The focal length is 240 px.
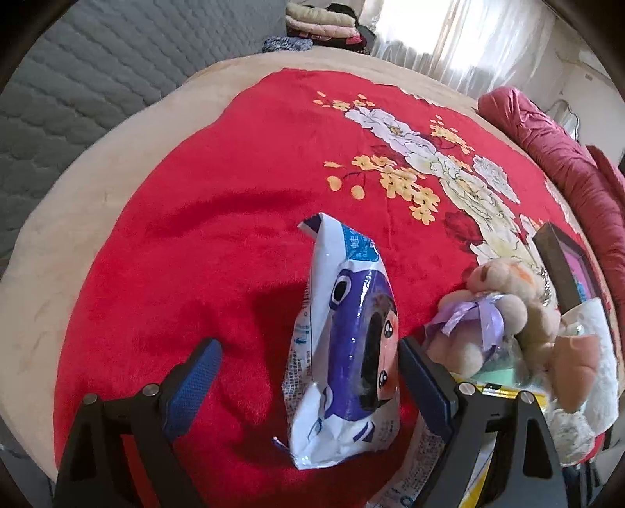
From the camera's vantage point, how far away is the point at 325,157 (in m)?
0.201

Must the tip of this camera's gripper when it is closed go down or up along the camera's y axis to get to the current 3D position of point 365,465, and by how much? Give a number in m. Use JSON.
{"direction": "down", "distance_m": 0.059}

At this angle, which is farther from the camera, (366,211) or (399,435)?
(366,211)

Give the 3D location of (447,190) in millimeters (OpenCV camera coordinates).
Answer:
(152, -92, 224)

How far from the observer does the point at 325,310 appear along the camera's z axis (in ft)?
0.283

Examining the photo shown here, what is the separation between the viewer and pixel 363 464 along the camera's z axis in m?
0.087

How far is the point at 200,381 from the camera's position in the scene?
0.084 meters

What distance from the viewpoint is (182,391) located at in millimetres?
70

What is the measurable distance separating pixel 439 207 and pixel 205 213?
0.665ft

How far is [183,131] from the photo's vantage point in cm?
22.0

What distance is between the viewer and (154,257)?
126mm

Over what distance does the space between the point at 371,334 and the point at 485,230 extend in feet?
0.688

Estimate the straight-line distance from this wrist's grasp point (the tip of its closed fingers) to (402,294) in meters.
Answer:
0.063

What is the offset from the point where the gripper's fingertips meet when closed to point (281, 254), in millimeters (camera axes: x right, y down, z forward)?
(-17, -46, 11)

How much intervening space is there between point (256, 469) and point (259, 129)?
0.272m

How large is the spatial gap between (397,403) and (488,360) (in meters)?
0.048

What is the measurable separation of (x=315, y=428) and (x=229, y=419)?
42 mm

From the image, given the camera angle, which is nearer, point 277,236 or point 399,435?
point 399,435

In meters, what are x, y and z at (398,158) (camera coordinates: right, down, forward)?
(0.103, -0.134, 0.244)

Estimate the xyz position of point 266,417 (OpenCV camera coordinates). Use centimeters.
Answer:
(-2.0, 6.5, 9.3)

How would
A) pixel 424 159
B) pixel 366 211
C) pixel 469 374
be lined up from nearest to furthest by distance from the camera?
pixel 469 374, pixel 366 211, pixel 424 159

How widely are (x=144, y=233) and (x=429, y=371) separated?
0.178 metres

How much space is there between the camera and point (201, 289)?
0.121 m

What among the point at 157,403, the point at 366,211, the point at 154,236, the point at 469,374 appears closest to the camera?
the point at 157,403

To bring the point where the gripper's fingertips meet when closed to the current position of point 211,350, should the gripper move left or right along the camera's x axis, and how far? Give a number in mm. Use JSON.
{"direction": "left", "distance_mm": 43}

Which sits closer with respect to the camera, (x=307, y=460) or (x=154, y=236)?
(x=307, y=460)

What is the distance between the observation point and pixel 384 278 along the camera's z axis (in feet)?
0.303
